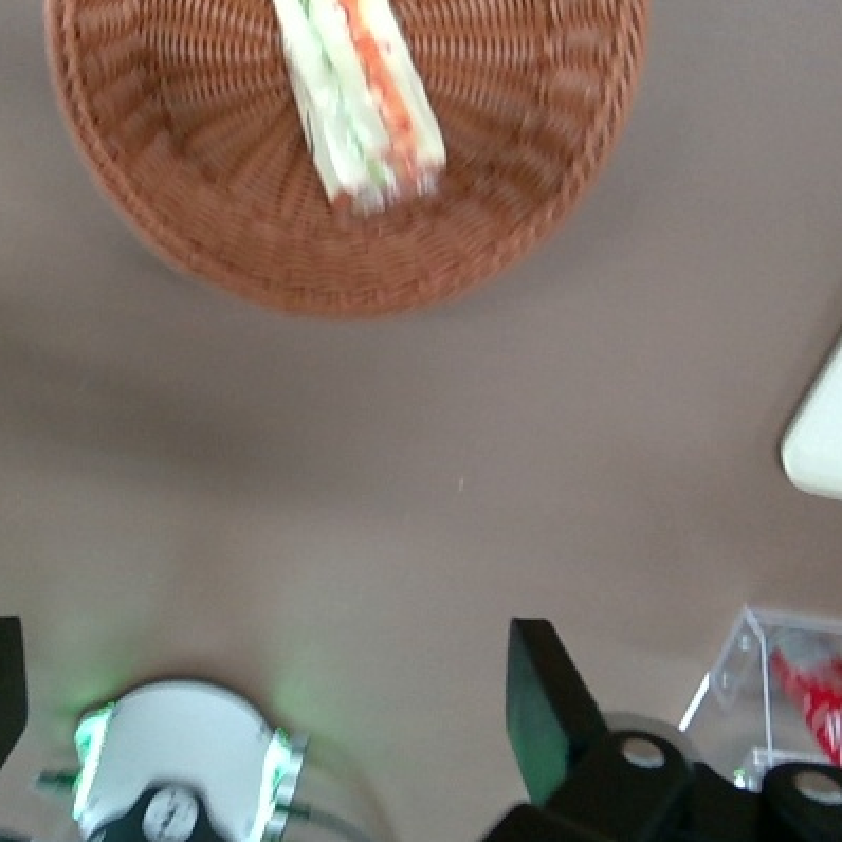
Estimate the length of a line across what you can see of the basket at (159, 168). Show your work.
Real size ≈ 29.3 cm
Edge pixels: (53, 82), (635, 82)
Size in the image = 635 - 53 = 582 px
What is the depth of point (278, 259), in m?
0.48
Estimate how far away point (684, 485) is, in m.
0.59
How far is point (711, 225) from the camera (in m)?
0.50
